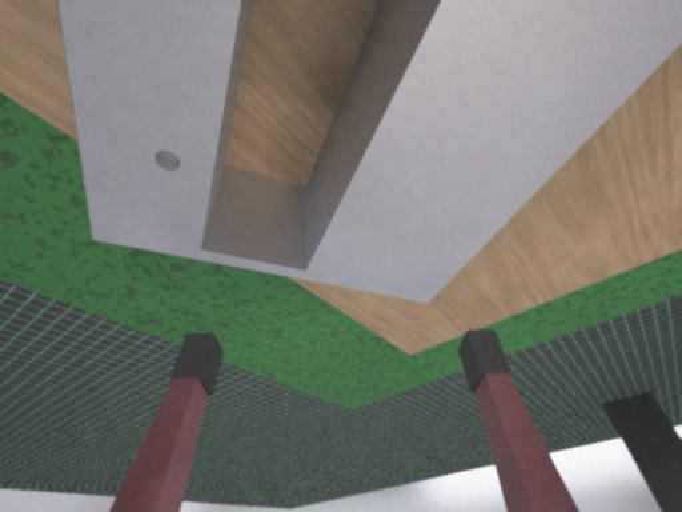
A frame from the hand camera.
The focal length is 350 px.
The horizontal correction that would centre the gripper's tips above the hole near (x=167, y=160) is 7.2 cm.
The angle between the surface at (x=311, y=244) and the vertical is 1 deg.
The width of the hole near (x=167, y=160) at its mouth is 0.6 cm.
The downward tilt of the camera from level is 42 deg.
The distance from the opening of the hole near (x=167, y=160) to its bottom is 0.4 cm.
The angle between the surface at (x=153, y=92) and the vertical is 90 deg.
